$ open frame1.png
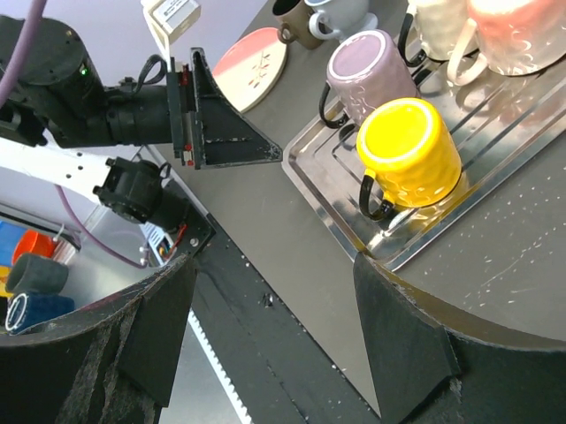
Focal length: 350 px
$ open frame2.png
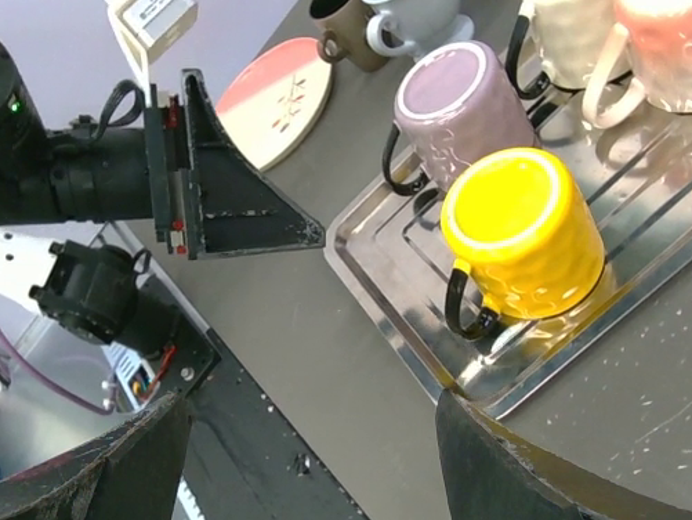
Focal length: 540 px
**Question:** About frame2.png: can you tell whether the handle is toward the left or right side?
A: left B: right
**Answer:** B

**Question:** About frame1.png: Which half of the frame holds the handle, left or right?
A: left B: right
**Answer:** B

